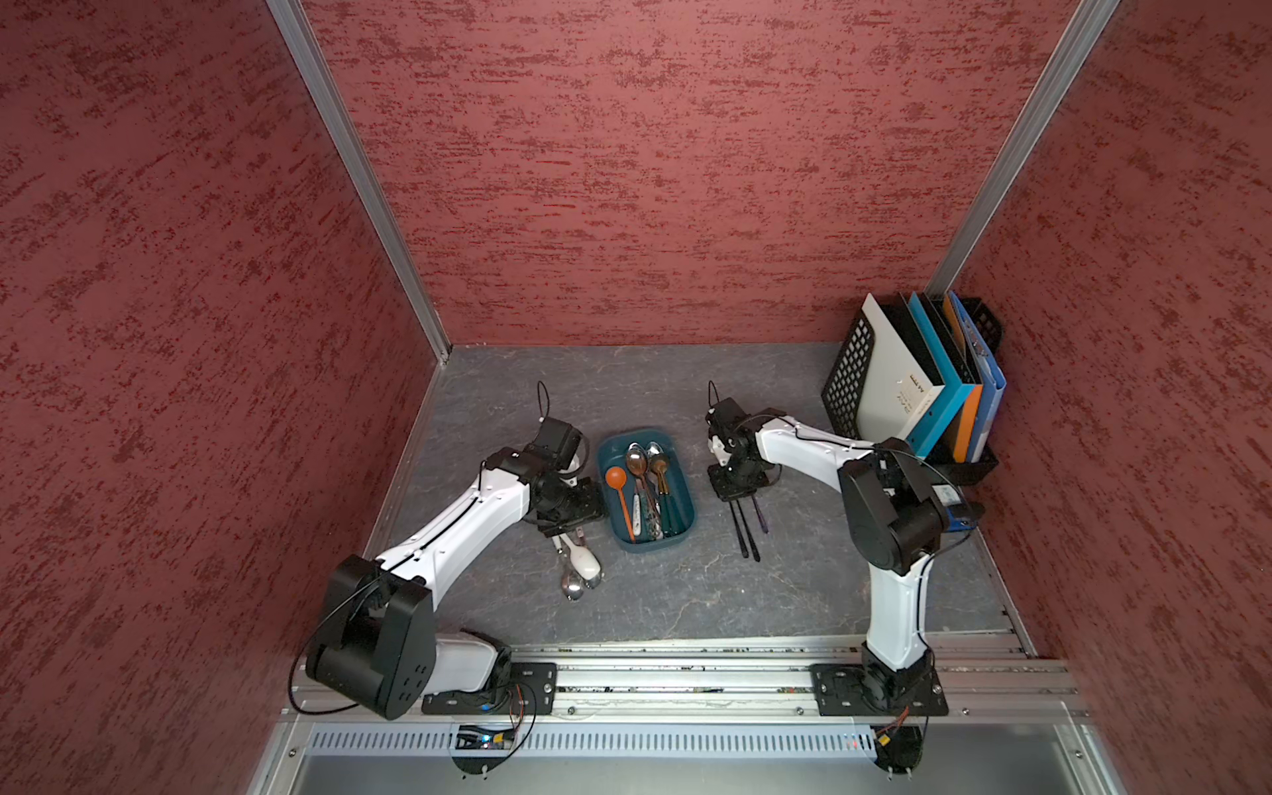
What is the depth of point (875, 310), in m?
0.879
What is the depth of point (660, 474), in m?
0.979
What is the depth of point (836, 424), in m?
1.075
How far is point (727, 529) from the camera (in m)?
0.929
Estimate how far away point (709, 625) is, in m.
0.820
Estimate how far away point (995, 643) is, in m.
0.827
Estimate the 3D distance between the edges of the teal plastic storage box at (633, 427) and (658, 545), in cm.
23.8
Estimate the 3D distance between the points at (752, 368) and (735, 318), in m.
0.133
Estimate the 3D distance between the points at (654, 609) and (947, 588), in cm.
52.9
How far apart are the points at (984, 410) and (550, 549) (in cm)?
80.3
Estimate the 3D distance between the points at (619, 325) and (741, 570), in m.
0.647
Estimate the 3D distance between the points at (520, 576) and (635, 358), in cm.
58.2
